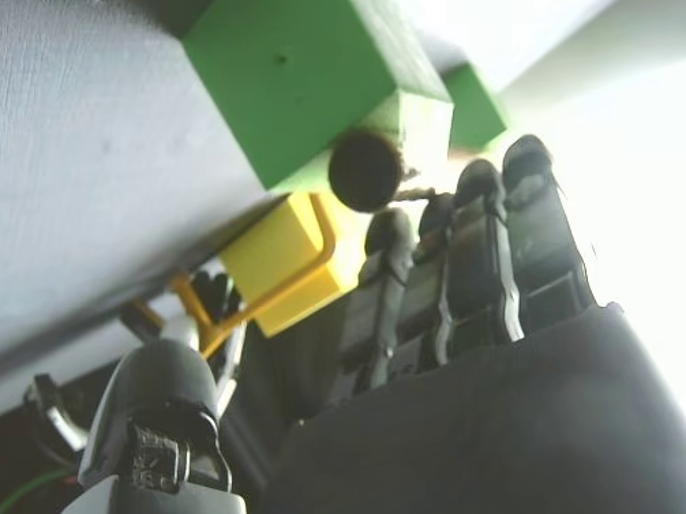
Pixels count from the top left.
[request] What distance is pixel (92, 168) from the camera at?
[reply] Pixel (92, 168) sits about 22.1cm away.
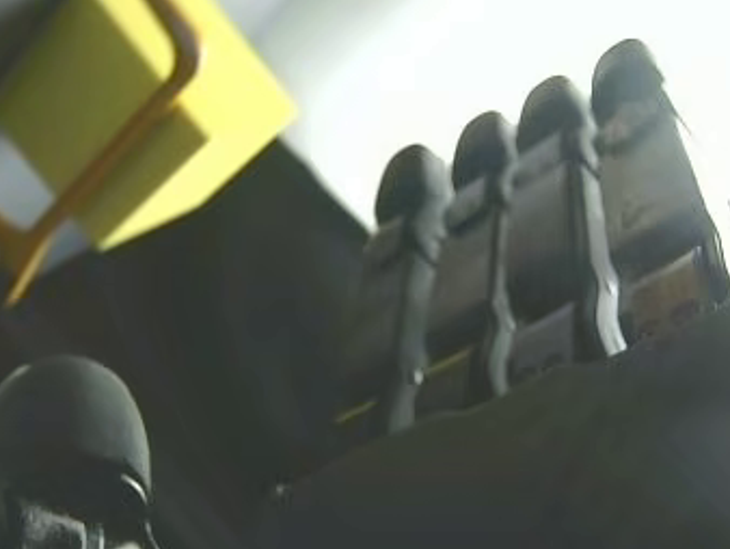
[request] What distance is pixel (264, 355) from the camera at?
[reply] Pixel (264, 355) sits about 90.3cm away.
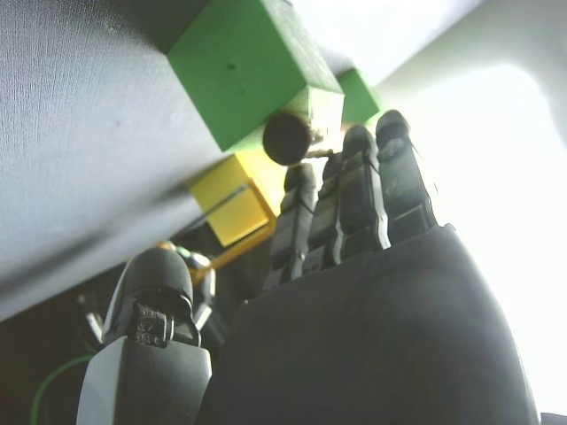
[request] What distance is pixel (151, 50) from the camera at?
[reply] Pixel (151, 50) sits about 14.9cm away.
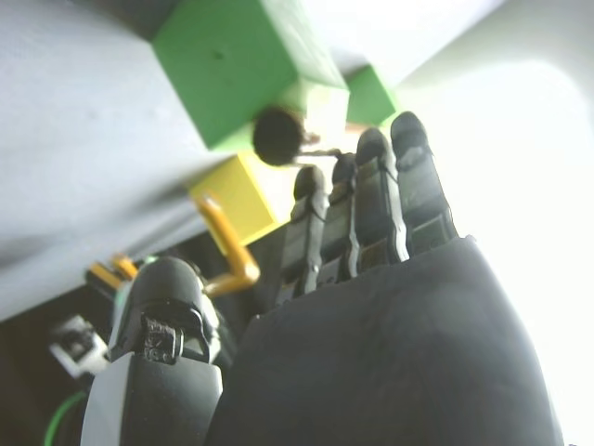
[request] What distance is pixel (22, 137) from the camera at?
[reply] Pixel (22, 137) sits about 16.3cm away.
